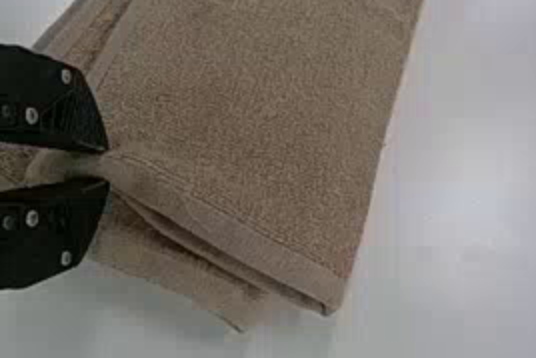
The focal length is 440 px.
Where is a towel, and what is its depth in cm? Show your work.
Pixel: (235, 35)
Edges: (39, 49), (383, 139)
Size in the image = sqrt((383 - 39)^2 + (139 - 49)^2) = 356 px
Real size ≈ 19.3 cm
Distance = focal length * real size / size in the image = 440 * 19.3 / 356 = 23.9 cm
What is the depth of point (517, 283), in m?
0.273
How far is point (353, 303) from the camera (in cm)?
23.5
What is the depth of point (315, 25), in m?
0.264
